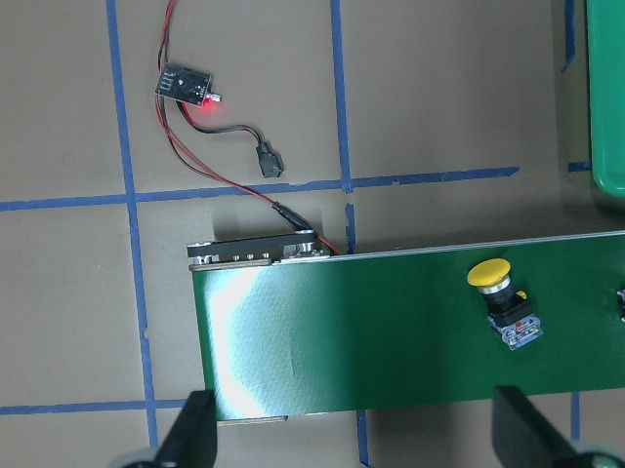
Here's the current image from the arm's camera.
Distance, please: fingertips to the yellow button @ (491, 272).
A. 297 millimeters B. 73 millimeters C. 147 millimeters
A. 297 millimeters
